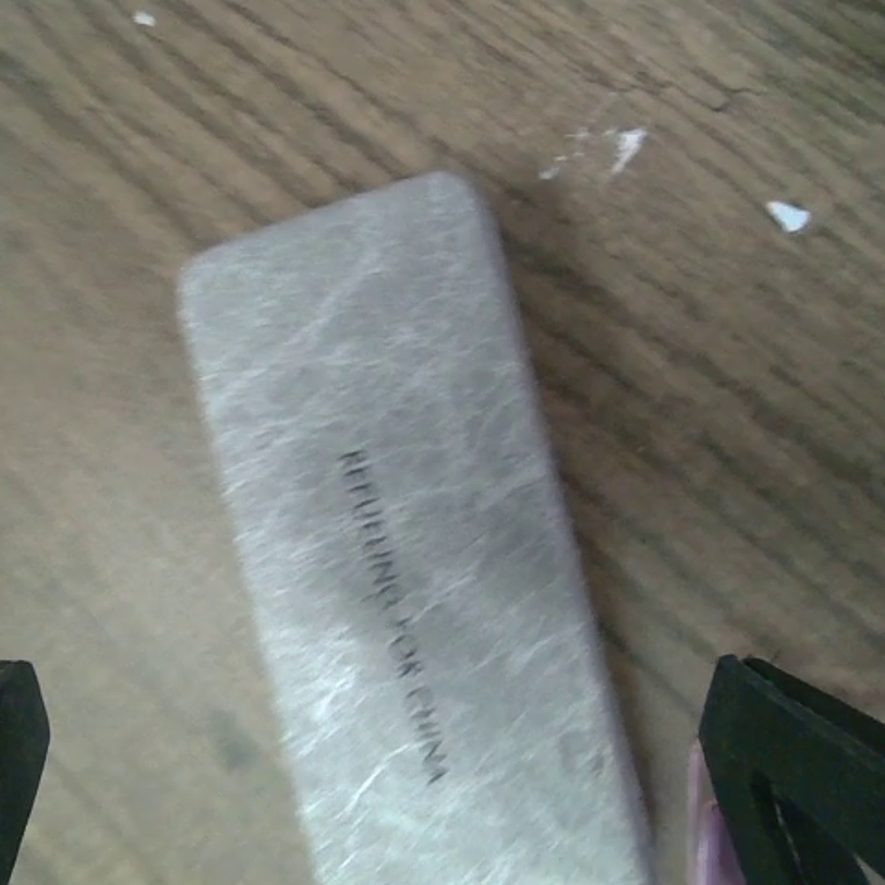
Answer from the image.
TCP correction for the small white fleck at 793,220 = Right 8.9 cm; up 5.0 cm
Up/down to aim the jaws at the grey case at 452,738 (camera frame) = Down
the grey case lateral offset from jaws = Right 1.6 cm
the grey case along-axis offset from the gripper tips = 3.0 cm
